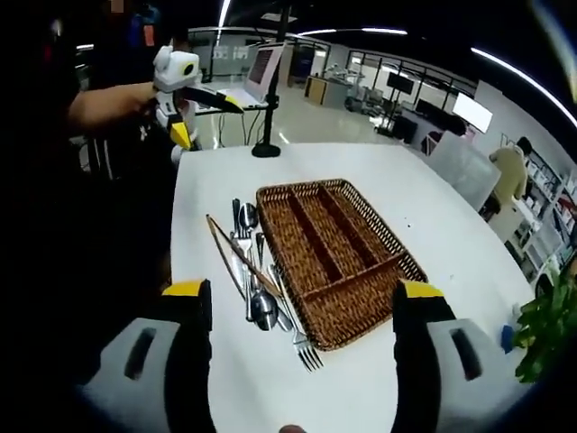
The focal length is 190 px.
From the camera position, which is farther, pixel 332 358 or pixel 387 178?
pixel 387 178

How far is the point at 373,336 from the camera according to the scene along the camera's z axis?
0.842 feet

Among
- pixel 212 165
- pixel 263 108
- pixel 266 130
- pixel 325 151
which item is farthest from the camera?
pixel 266 130

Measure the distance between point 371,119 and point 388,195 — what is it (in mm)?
5018

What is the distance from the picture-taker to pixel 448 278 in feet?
1.237

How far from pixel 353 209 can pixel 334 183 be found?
88mm

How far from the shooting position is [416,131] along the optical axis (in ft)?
11.592

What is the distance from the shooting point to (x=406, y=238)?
0.468 m

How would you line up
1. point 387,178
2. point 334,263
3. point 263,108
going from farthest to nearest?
point 387,178 → point 263,108 → point 334,263

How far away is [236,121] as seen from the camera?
3.087 m

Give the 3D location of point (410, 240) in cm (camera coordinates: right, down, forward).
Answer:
(31.5, 10.9, 46.4)

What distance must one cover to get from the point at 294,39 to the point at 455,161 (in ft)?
19.613

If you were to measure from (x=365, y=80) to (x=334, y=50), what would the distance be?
4.763 ft

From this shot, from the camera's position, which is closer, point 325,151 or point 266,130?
point 325,151

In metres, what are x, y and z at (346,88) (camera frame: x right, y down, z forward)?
(1.353, -3.183, 4.594)

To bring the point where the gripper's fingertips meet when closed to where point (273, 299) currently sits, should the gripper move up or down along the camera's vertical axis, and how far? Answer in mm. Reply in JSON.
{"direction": "down", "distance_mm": 108}

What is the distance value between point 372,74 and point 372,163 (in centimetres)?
567.9

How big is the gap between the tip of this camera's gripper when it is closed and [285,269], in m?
0.186

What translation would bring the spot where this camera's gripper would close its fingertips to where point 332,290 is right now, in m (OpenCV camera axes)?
(0.046, 0.094, 0.169)

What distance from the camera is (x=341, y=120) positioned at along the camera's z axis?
416.2 centimetres

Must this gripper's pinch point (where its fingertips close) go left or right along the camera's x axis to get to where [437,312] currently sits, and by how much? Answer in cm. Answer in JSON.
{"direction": "right", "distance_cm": 5.5}

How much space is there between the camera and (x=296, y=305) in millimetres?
278

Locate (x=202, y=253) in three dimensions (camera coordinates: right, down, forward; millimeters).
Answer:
(-186, 99, 326)

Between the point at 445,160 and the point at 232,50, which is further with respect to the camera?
the point at 232,50

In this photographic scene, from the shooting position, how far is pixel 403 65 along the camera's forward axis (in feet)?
12.228

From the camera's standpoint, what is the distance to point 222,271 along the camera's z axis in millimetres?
309

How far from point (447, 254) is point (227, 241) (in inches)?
24.44
